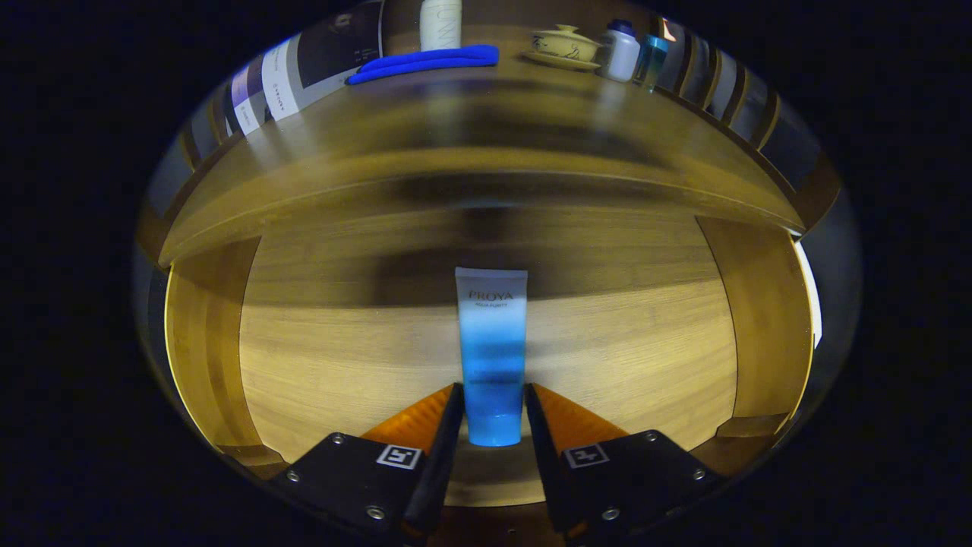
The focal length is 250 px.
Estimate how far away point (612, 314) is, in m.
0.164
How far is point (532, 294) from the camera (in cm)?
16.6
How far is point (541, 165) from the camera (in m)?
0.201
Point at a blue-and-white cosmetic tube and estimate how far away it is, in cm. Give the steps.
Location: (493, 327)
Opposite edges: (461, 357), (525, 358)
Apparent size = √((525 - 461)² + (358 - 357)²) = 64 px
Actual size ≈ 3.7 cm
Distance = focal length · actual size / apparent size = 250 · 3.7 / 64 = 14.5 cm
